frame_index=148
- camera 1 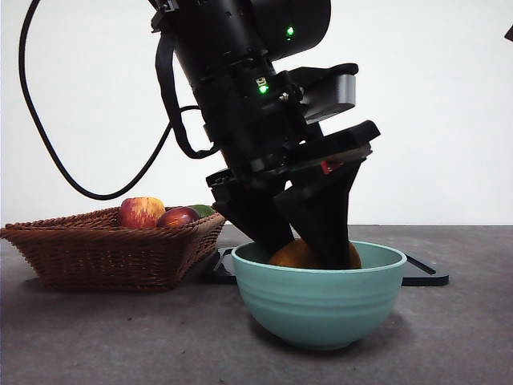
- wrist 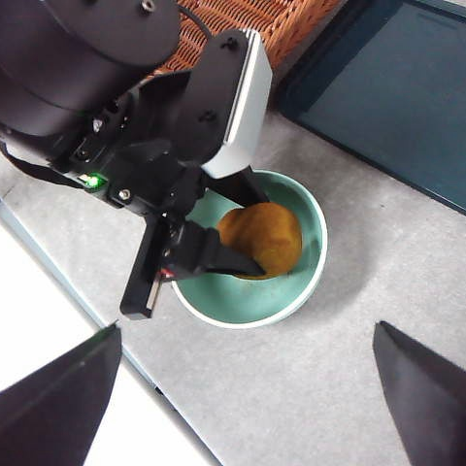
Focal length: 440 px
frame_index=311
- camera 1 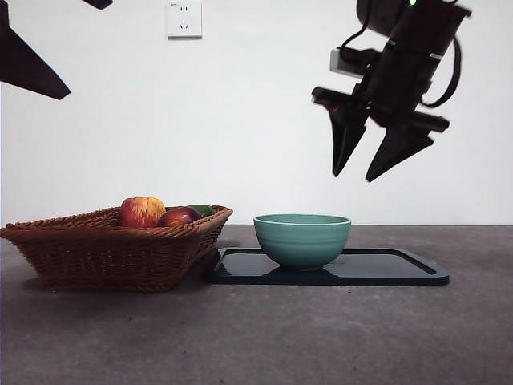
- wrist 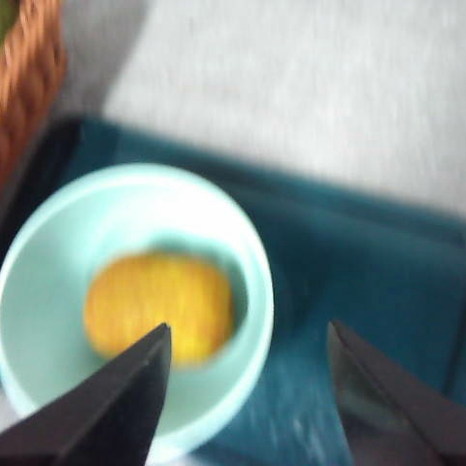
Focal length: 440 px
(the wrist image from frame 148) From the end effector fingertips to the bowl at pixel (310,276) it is 19 cm.
